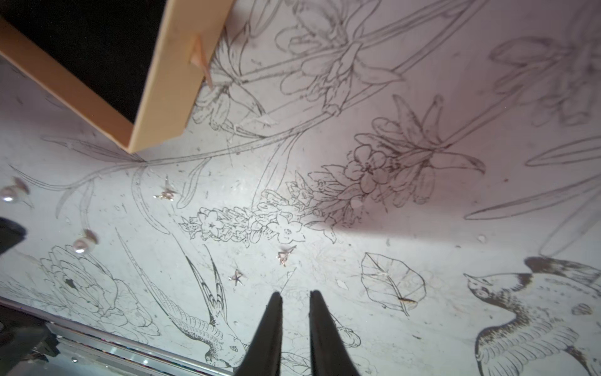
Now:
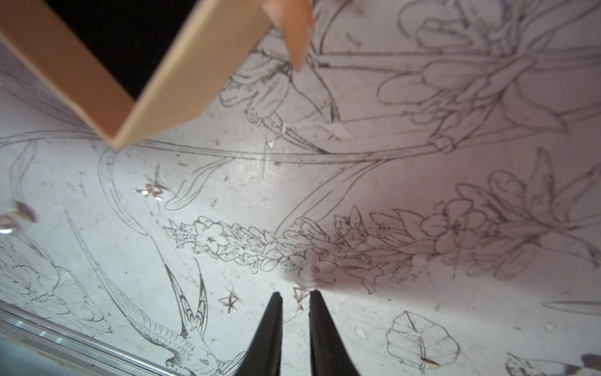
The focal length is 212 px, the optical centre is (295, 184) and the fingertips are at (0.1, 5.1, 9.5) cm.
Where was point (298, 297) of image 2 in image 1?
[283, 259]
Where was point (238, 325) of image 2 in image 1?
[249, 301]
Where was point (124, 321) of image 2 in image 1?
[167, 320]
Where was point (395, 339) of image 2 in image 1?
[370, 283]
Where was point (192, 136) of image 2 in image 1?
[183, 149]
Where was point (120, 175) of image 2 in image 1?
[145, 190]
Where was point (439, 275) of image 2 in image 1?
[376, 212]
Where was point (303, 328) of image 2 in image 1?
[297, 291]
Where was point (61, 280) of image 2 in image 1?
[119, 291]
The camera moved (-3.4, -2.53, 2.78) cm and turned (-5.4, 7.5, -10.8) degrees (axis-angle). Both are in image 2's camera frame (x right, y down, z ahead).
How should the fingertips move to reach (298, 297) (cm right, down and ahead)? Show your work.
Match in image 1: (283, 259)
Lens distortion: small
Without the rotation = (283, 259) rotated by (5.4, -7.5, 10.8) degrees = (244, 232)
Disparity in y = 232 - 297 = -65 px
Pixels from centre = 232 - 184 = 48 px
Depth = (focal length * move down - pixels from centre * move ahead) / disparity = (212 * (-2.53) - 48 * 2.78) / (-65) = (-536.36 - 133.44) / (-65) = -669.8 / (-65) = 10.3 cm
Right of the camera ~ 0.2 cm
Down from the camera ~ 5.2 cm
From the fingertips = (right, down, depth) - fingertips = (0.2, 5.2, 10.3) - (0.1, 5.1, 9.5) = (0.1, 0.1, 0.8) cm
Would closing now pinch that exact spot? maybe
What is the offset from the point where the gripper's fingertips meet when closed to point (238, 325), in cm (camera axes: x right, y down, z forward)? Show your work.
Match in image 1: (249, 301)
Lens distortion: small
Without the rotation = (249, 301) rotated by (5.4, -7.5, 10.8) degrees = (202, 268)
Disparity in y = 268 - 325 = -57 px
Pixels from centre = 268 - 184 = 84 px
Depth = (focal length * move down - pixels from centre * move ahead) / disparity = (212 * (-2.53) - 84 * 2.78) / (-57) = (-536.36 - 233.52) / (-57) = -769.88 / (-57) = 13.5 cm
Right of the camera ~ -3.7 cm
Down from the camera ~ 8.4 cm
From the fingertips = (right, down, depth) - fingertips = (-3.7, 8.4, 13.5) - (0.1, 5.1, 9.5) = (-3.8, 3.3, 4.0) cm
Would closing now pinch that exact spot? no
